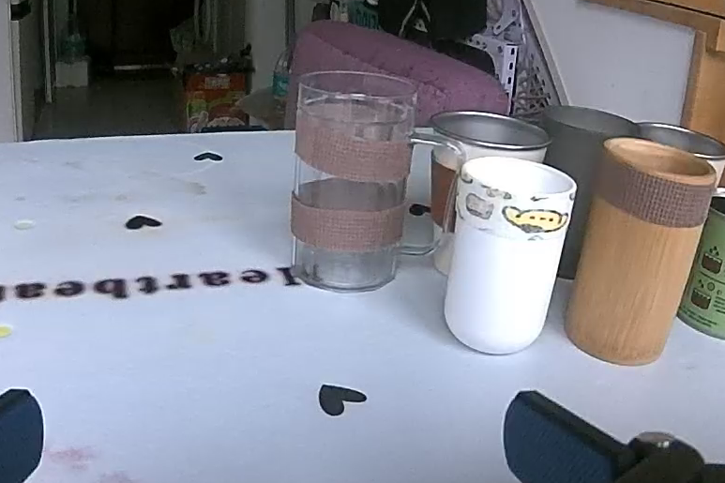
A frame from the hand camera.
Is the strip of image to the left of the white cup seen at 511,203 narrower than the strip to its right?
no
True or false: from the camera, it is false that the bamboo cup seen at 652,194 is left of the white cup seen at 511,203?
true
